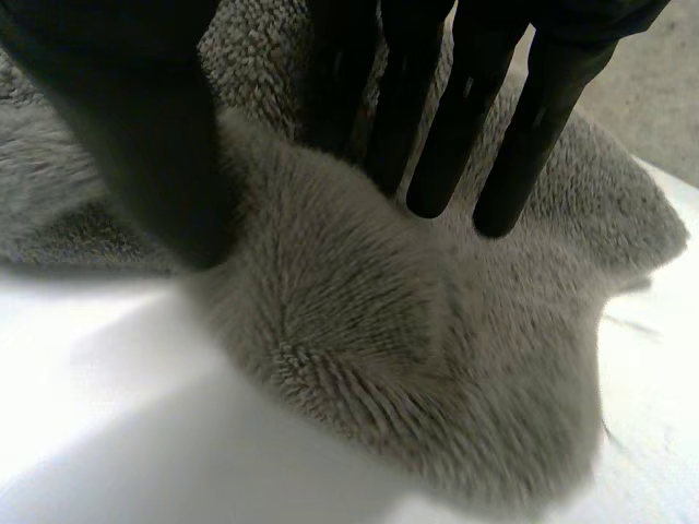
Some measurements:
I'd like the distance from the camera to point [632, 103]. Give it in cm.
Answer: I'd estimate 59.0 cm.
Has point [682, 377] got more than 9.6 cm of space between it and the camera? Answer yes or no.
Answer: yes
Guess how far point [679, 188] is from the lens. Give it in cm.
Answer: It's roughly 53.8 cm from the lens.
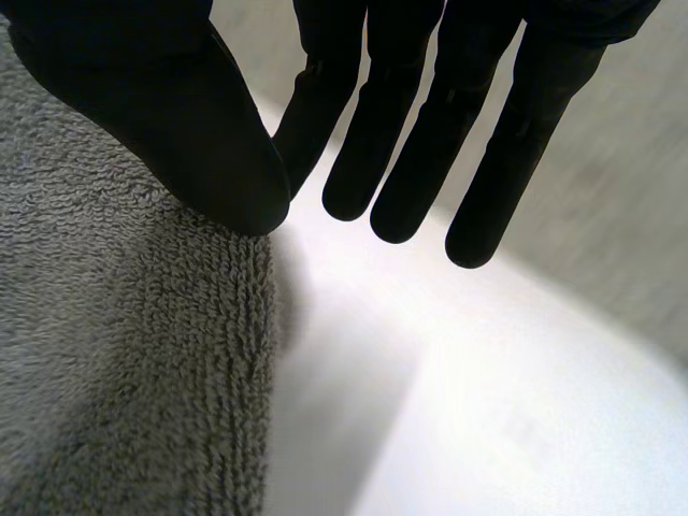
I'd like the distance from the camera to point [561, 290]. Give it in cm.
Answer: I'd estimate 62.6 cm.
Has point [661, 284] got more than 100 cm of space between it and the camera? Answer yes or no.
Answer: no
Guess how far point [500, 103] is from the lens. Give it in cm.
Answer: It's roughly 59.1 cm from the lens.
